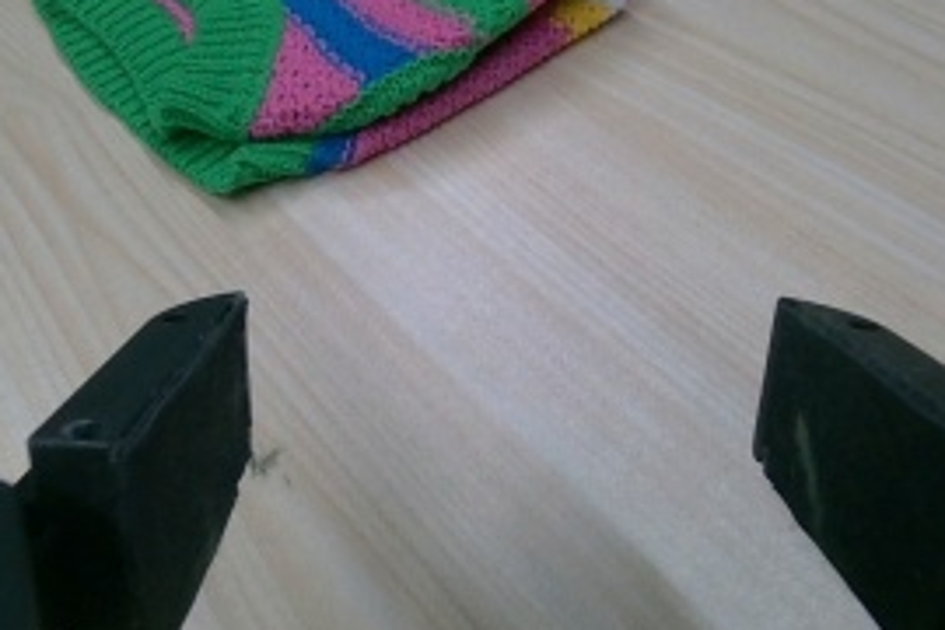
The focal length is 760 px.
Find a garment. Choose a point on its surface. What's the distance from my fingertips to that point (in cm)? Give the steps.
Where the fingertips would meet: pixel (489, 327), depth: about 11.2 cm
Garment: pixel (288, 8), depth: about 20.0 cm
Forward = object depth - fingertip depth = 20.0 - 11.2 = 8.8 cm
Right of the fingertips: about -4.6 cm
Down from the fingertips: about -7.9 cm
Total distance = sqrt(forward^2 + right^2 + down^2) = sqrt(8.8^2 + (-4.6)^2 + (-7.9)^2) = 12.7 cm
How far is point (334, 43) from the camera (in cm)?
18.8
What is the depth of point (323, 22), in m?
0.193
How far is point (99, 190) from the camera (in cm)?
18.9
